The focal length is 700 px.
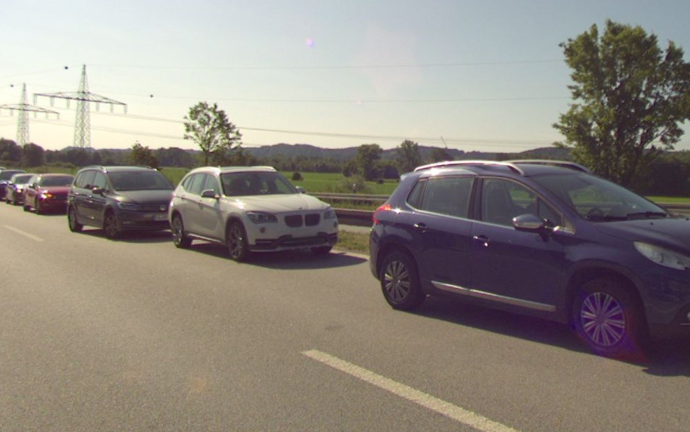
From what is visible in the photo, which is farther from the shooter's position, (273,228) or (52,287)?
(273,228)

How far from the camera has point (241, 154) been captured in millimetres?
70759

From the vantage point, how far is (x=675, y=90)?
2778 centimetres

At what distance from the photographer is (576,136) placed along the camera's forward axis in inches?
1103

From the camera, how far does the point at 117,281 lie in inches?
389

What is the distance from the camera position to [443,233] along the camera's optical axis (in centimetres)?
676

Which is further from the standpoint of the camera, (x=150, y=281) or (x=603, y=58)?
(x=603, y=58)

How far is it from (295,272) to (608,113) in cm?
2204

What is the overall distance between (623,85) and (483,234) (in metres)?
25.3

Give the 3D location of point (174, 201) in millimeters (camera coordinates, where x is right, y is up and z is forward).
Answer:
(-3322, 281, 14129)

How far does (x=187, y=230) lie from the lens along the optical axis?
13.5 metres

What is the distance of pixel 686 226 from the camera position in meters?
5.44

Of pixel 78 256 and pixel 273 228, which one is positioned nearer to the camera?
pixel 273 228

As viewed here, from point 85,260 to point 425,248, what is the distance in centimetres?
760

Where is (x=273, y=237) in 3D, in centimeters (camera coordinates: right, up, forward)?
(-110, -31, 1127)

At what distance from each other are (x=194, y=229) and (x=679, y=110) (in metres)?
20.6

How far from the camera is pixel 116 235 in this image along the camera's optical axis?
52.8 ft

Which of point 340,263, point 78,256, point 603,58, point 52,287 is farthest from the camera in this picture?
point 603,58

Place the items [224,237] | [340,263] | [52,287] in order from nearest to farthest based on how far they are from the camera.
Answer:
[52,287] → [340,263] → [224,237]

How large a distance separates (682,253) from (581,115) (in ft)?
79.6

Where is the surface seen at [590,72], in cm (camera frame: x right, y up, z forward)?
(1052, 592, 2870)

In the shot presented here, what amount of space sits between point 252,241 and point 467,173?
205 inches

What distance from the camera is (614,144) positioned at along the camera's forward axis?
28.1 m
